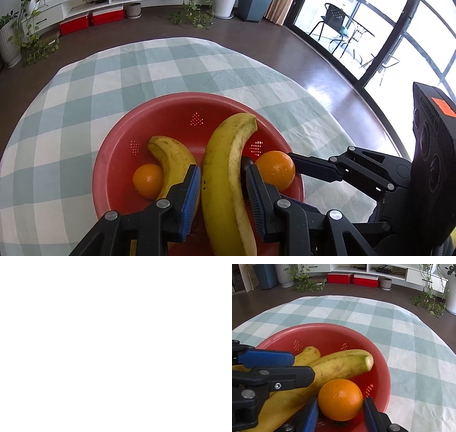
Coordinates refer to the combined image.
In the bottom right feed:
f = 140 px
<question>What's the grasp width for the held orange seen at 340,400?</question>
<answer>36 millimeters.</answer>
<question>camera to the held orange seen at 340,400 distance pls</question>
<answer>103 millimeters.</answer>
